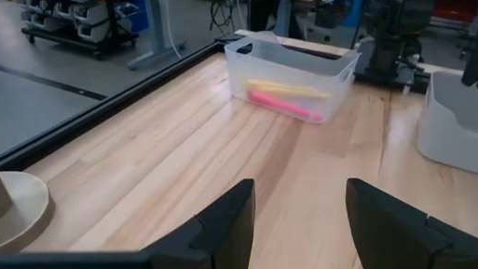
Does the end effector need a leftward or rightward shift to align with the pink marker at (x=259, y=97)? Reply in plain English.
Left, that's it.
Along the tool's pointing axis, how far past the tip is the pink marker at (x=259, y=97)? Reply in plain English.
Around 39.3 cm forward.
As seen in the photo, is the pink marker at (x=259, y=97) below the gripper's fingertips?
No.
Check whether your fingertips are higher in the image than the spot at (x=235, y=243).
Yes.
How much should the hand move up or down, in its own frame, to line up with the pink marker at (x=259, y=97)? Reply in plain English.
Move the gripper 4.6 cm down.
